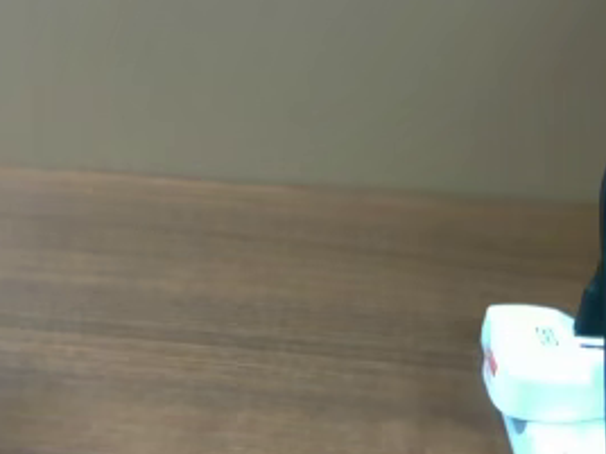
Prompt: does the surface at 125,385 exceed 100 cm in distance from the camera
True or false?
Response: false

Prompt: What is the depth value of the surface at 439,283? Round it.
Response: I'd say 51 cm.

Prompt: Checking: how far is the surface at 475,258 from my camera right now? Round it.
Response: The surface at 475,258 sits about 55 cm away.

